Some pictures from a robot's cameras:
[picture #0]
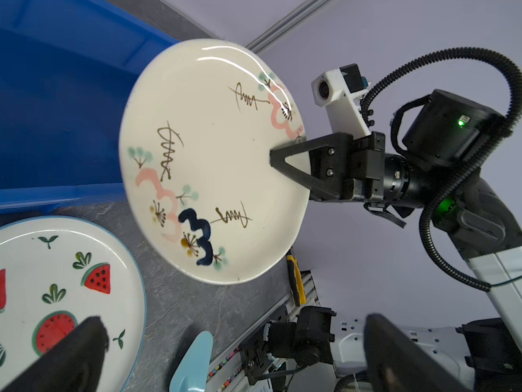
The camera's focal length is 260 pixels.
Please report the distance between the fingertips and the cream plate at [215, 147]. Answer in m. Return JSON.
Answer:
{"value_m": 0.163}
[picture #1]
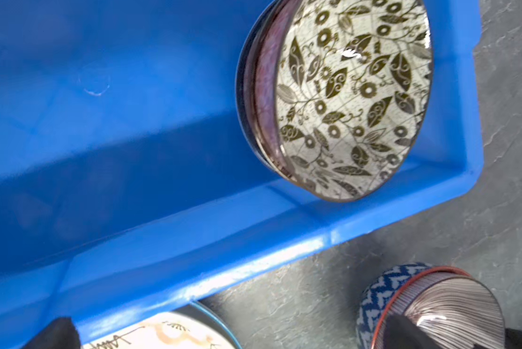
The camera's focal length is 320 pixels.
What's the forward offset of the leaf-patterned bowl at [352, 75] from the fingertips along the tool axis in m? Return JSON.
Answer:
{"value_m": 0.152}
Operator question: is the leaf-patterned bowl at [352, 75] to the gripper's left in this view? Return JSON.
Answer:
{"value": false}
